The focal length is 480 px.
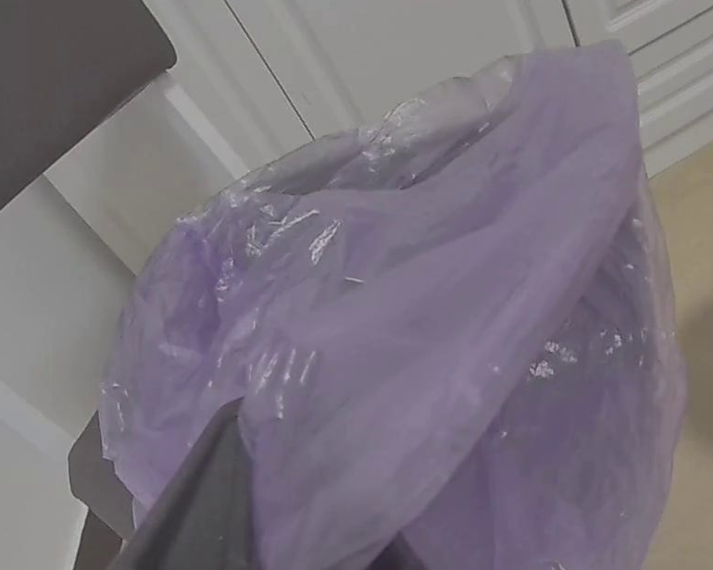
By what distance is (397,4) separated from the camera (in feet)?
1.77

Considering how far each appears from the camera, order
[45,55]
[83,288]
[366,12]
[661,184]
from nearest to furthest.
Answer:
1. [45,55]
2. [366,12]
3. [661,184]
4. [83,288]

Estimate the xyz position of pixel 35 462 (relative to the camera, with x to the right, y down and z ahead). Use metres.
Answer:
(-0.507, 0.323, 0.687)

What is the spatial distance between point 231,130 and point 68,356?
0.55m

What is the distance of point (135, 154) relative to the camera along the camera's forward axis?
0.64 meters

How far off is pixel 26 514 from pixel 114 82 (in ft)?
2.28

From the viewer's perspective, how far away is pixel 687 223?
0.72 meters

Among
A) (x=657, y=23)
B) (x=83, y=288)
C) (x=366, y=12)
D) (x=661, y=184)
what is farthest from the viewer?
(x=83, y=288)

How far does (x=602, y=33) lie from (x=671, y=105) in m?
0.21

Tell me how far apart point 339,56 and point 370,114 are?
96mm

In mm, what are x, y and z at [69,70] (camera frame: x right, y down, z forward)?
(-244, -176, 333)

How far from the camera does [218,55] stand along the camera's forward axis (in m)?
0.55

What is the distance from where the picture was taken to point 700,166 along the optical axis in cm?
76.2

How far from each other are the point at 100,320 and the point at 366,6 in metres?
0.79

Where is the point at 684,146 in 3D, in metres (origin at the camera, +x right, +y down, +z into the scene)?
(0.594, -0.209, 0.766)

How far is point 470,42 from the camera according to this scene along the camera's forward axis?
1.933ft

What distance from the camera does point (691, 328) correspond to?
620 millimetres

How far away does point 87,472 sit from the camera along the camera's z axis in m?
0.32

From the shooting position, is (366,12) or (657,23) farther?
(657,23)

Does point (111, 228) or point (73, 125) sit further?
point (111, 228)

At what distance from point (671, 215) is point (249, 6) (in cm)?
73.5

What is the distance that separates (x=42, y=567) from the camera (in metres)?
0.64
